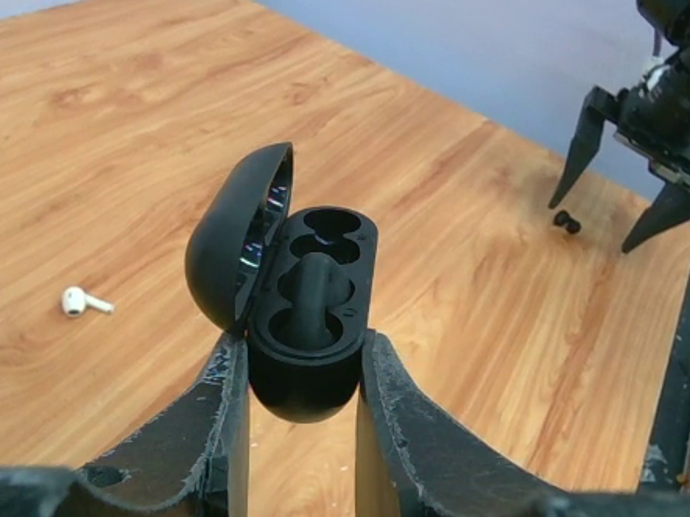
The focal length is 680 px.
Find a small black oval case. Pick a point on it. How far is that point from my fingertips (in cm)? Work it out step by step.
Where the fingertips would meet: pixel (309, 346), depth ≈ 14.9 cm
Small black oval case: pixel (278, 270), depth ≈ 14.0 cm
Ahead = object depth - fingertip depth = 14.0 - 14.9 = -0.9 cm
Right of the fingertips ≈ -0.6 cm
Down from the fingertips ≈ -1.7 cm
Total distance = √(ahead² + right² + down²) = √((-0.9)² + (-0.6)² + (-1.7)²) = 2.0 cm
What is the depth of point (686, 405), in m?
0.53
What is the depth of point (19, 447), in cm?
35.2
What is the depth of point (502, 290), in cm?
55.3
